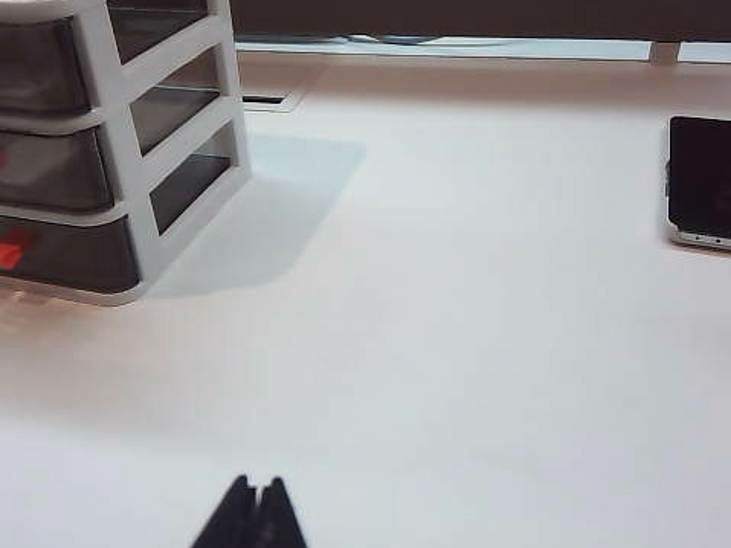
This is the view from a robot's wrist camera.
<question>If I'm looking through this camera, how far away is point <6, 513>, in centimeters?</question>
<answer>Roughly 26.3 cm.</answer>
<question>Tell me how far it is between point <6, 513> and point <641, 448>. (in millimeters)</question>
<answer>Approximately 247 mm.</answer>
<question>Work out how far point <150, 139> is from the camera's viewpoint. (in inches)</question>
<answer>Roughly 14.1 in.</answer>
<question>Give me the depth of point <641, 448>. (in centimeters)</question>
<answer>Maybe 28.6 cm.</answer>
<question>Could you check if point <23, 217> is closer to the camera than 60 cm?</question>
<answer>yes</answer>
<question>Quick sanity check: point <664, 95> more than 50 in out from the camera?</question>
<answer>no</answer>
